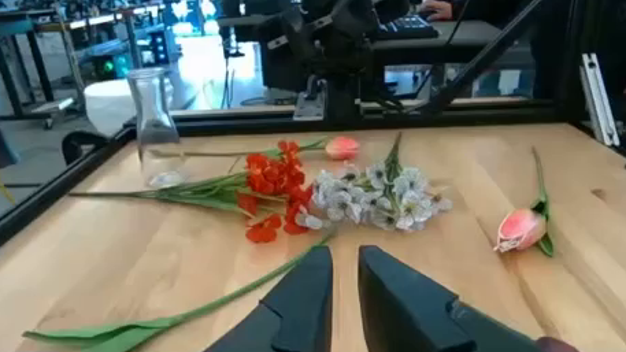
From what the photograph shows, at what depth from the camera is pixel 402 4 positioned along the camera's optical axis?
0.532m

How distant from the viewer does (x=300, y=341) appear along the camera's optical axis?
61 millimetres

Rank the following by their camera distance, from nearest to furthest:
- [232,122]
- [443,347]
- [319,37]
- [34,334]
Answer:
[443,347]
[34,334]
[319,37]
[232,122]

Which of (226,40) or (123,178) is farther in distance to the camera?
(226,40)

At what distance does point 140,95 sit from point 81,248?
19.8 centimetres

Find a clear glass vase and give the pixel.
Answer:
(154,130)

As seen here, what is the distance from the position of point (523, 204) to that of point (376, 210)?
6.50 inches

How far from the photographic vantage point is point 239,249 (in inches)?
16.73

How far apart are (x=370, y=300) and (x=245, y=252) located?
0.335 metres

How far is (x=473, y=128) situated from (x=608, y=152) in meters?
0.190

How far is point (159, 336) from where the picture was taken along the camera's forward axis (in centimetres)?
32.1

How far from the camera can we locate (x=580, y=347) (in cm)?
29.3

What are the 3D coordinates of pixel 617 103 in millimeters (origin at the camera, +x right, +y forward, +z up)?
(492, 730, 117)

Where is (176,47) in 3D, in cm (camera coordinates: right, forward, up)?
(-158.3, 514.1, 148.0)

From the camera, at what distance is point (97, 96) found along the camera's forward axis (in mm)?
2326

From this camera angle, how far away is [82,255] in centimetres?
42.8

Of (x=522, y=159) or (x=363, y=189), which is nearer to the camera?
(x=363, y=189)

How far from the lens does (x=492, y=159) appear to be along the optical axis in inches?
23.69
